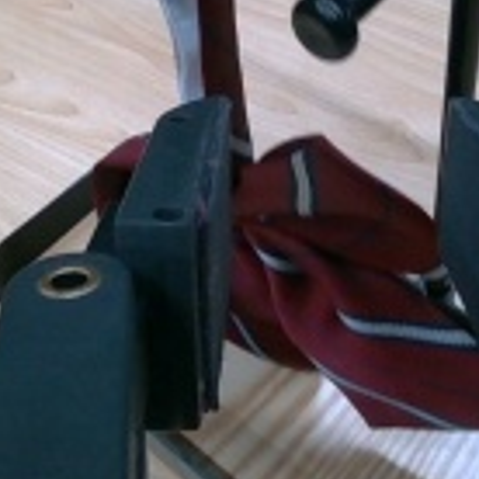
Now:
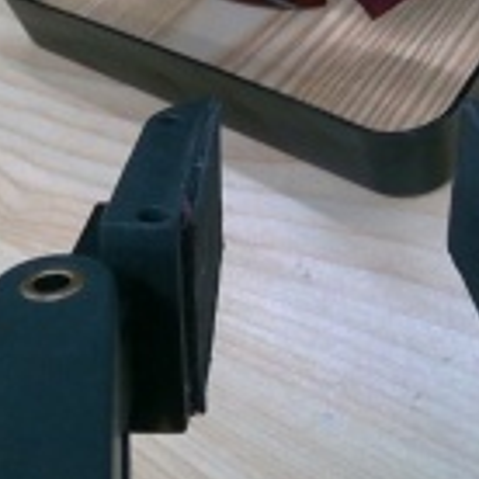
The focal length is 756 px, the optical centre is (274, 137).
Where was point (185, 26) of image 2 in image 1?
hidden
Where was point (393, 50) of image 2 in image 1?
[387, 452]
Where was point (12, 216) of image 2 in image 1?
out of view
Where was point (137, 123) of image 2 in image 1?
hidden
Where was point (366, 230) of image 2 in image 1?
out of view
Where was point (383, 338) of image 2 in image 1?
out of view
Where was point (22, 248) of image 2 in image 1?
out of view
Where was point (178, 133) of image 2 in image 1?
on the gripper
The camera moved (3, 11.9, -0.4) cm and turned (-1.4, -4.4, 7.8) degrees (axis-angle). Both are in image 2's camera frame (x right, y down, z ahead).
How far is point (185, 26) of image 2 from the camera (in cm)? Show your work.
Same point in image 1: hidden, so can't triangulate
Depth: about 28.5 cm
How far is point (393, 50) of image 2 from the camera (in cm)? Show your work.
Same point in image 1: (387, 452)
Lens distortion: small
With the camera's turn undone = (387, 452) rotated by (1.4, 4.4, -7.8) degrees = (487, 413)
Disparity in y = 413 - 50 = 363 px
Pixels from centre = 413 - 137 = 276 px
Depth = (focal length * move down - pixels from centre * move ahead) / disparity = (756 * 11.9 - 276 * (-0.4)) / 363 = (8996.4 - (-110.4)) / 363 = 9106.8 / 363 = 25.1 cm
